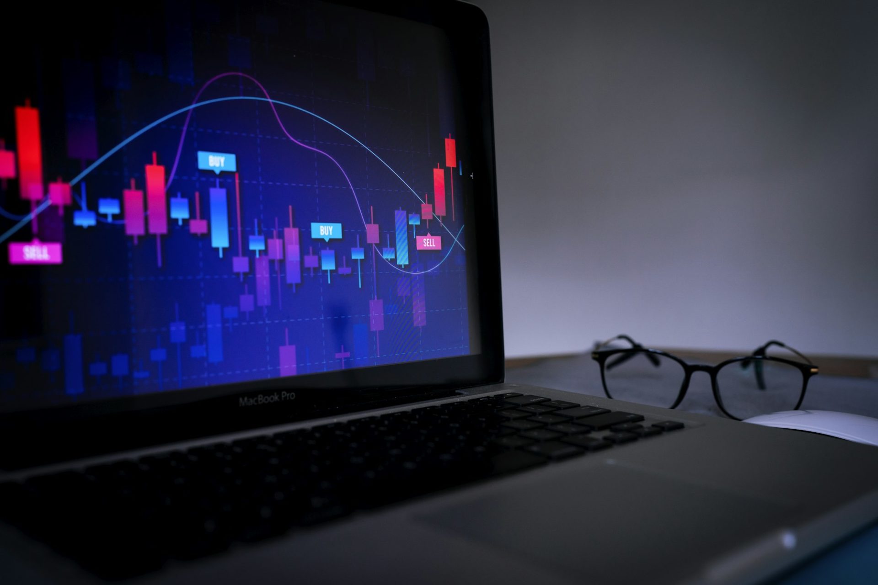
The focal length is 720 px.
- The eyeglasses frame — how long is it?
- 14 centimeters.
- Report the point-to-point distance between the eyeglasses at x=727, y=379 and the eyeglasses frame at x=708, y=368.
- 8 centimeters.
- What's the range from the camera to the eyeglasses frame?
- 45 centimeters.
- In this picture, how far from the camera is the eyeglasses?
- 52 centimeters.
